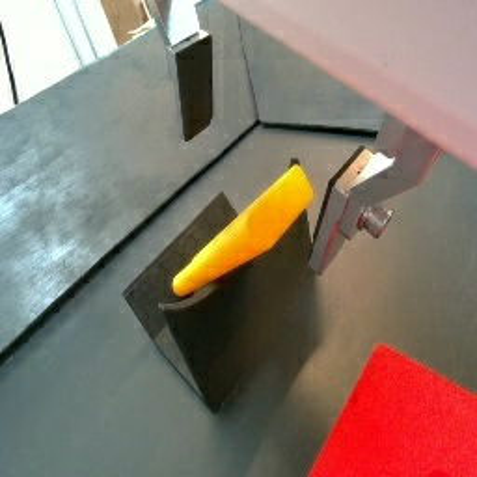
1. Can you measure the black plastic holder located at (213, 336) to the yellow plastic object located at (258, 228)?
About 7.5 centimetres, straight-line.
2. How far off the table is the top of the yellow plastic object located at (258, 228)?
Its top is 10.4 centimetres up.
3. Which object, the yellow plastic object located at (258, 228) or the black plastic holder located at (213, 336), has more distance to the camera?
Looks like the black plastic holder.
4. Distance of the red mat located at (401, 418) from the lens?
It's 10.8 centimetres away.
